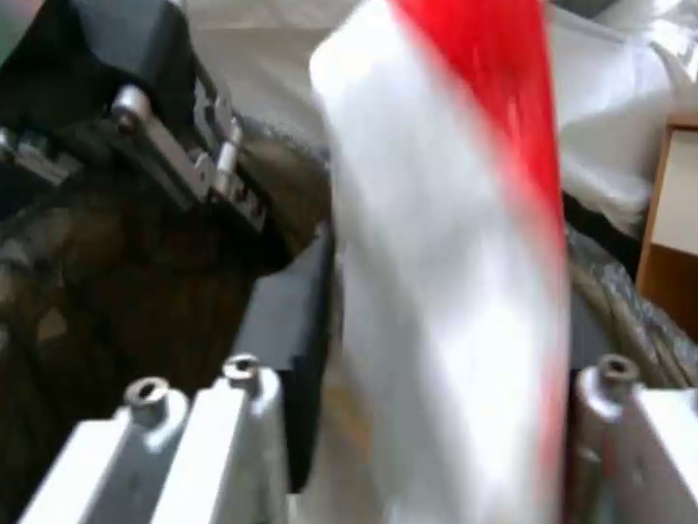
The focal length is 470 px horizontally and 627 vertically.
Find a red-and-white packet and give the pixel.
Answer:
(448, 326)

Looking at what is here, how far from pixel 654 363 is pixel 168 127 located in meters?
0.181

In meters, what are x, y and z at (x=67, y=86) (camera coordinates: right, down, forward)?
(-0.087, -0.041, 0.151)

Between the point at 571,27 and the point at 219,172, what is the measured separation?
2.169 ft

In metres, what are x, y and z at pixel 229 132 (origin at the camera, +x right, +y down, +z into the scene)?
(-0.046, -0.038, 0.187)

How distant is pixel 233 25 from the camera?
437mm

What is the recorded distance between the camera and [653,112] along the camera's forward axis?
735mm

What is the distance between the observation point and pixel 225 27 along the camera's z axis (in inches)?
17.14

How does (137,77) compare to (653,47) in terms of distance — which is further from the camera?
(653,47)

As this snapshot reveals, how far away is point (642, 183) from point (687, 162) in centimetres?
6.6

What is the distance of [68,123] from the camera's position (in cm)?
16.3

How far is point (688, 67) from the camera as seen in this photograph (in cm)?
74.5

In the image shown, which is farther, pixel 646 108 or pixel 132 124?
pixel 646 108

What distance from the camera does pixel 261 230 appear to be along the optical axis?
19.8 cm

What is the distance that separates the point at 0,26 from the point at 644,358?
0.709ft

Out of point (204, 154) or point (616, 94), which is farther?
point (616, 94)

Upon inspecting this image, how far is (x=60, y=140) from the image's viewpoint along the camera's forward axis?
18.6cm

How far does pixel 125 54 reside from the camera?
0.466 ft
